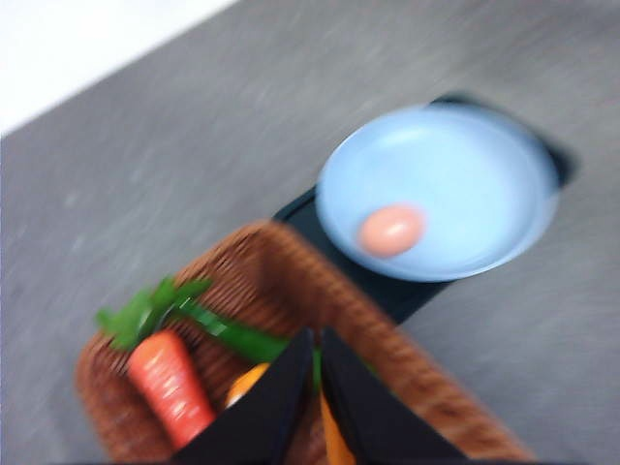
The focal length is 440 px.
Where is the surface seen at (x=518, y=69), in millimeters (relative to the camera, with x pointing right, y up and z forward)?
(232, 192, 523)

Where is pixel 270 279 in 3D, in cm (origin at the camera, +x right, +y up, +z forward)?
(-4.6, -4.2, 38.9)

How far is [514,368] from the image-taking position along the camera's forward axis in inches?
13.42

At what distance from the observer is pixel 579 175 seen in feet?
1.396

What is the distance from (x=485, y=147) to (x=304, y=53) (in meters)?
0.289

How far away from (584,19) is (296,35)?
375mm

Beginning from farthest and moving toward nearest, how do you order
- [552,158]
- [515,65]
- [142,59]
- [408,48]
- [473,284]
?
[142,59] → [408,48] → [515,65] → [552,158] → [473,284]

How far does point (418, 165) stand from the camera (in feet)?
1.514

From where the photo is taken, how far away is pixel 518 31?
56.2cm

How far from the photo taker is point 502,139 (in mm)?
453

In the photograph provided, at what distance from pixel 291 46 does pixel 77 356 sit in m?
0.466

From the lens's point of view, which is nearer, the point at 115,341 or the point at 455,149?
the point at 115,341

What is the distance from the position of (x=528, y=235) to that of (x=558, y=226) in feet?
0.134

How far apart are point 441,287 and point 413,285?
2.4cm

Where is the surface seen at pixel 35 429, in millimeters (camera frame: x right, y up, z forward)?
(-248, -171, 380)

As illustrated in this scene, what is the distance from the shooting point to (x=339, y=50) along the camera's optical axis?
59.5 centimetres

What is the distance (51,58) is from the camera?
59.6 cm

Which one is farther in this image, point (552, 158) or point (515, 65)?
point (515, 65)

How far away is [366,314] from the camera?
1.030 feet

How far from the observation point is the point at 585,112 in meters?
0.468

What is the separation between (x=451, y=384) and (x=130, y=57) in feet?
2.095

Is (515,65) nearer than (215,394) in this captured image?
No

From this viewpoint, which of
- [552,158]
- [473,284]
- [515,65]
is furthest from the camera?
[515,65]
